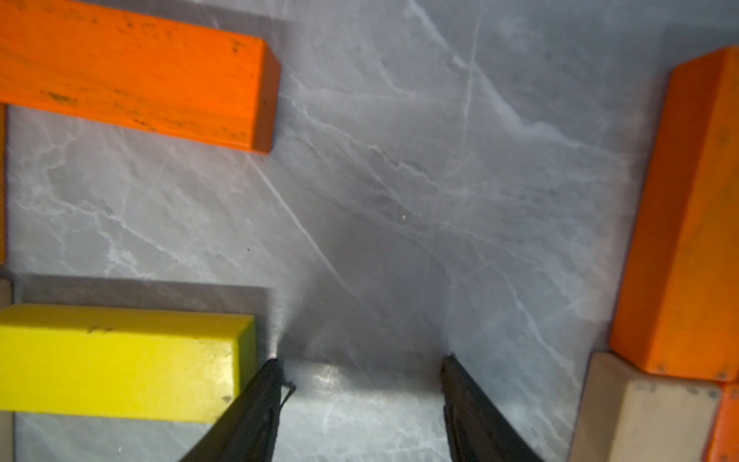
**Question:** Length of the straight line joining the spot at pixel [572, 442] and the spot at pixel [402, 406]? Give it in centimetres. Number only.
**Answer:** 7

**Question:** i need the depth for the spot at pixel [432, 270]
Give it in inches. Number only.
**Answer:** 4

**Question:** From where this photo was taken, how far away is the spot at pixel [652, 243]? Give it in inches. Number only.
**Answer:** 3

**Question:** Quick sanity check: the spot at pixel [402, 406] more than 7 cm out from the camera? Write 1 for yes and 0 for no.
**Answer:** 1

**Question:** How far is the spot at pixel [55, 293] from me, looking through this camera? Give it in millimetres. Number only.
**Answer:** 99

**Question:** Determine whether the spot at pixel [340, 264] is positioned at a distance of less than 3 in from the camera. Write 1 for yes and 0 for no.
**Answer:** 0

